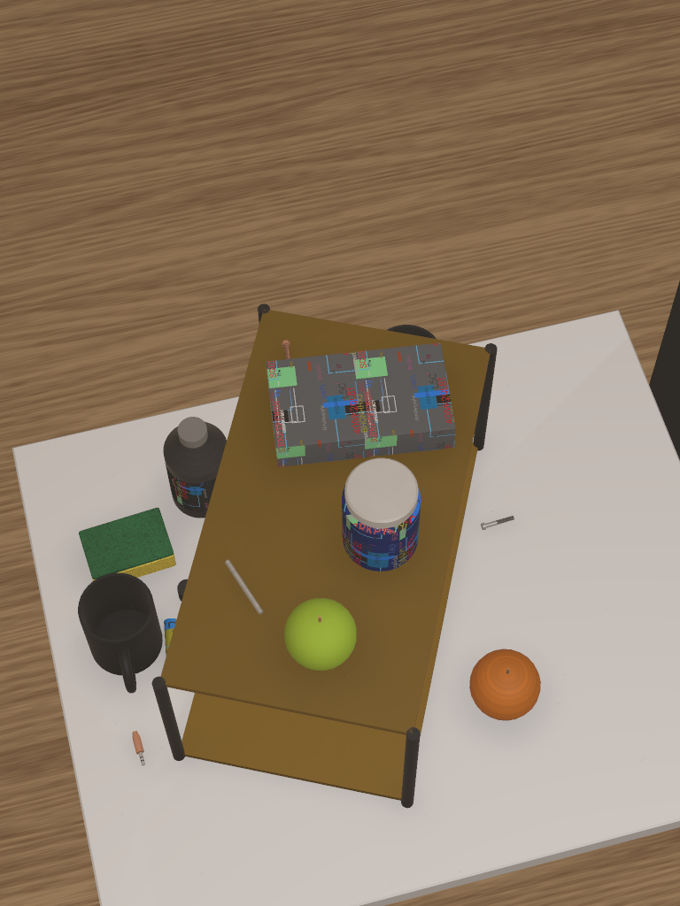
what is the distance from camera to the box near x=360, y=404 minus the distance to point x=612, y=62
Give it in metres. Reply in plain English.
Depth difference is -1.53 m.
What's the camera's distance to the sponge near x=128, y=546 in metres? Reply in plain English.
About 1.79 m.
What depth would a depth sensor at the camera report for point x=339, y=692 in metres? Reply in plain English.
1.54 m.
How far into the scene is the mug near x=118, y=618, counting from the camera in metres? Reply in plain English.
About 1.79 m.
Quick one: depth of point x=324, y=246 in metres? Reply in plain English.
Looks like 2.97 m.
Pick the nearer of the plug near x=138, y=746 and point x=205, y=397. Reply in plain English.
The plug near x=138, y=746, by the look of it.
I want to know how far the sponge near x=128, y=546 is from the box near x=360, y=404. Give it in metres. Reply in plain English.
Roughly 0.32 m.
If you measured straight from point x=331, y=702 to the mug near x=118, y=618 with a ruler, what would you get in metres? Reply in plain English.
About 0.34 m apart.
